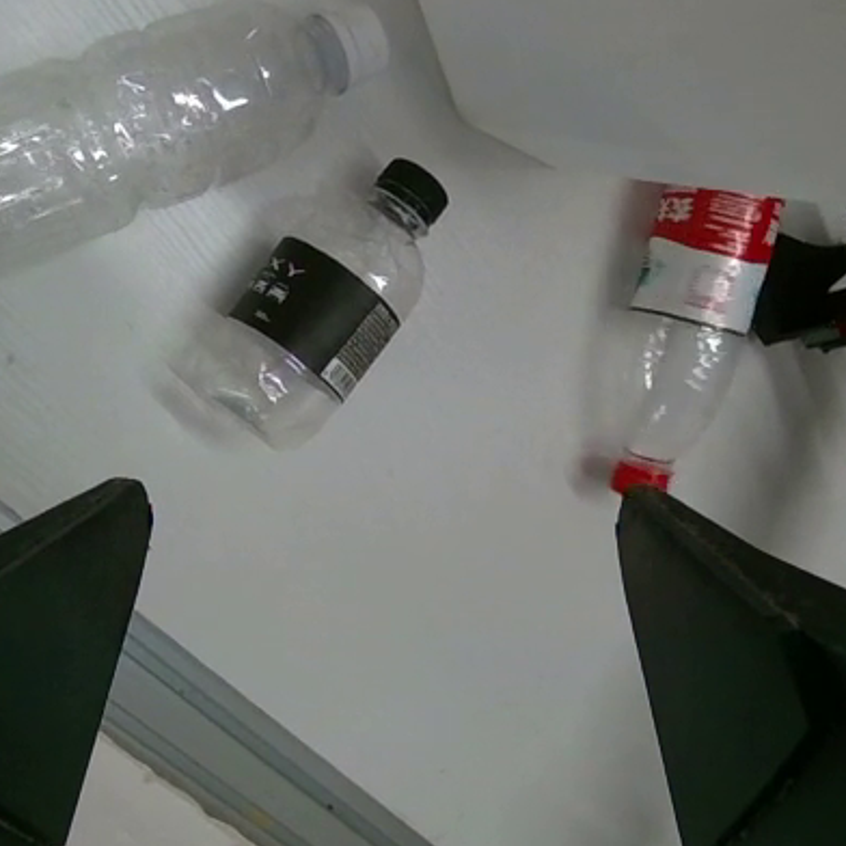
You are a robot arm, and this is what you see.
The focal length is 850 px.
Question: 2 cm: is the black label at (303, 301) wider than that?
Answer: yes

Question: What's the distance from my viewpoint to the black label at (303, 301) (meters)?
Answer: 0.340

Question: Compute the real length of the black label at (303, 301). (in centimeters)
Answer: 5.8

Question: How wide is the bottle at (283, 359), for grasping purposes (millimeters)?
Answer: 59

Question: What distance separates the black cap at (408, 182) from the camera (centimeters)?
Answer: 36.7

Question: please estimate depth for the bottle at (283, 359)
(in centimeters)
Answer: 33.9

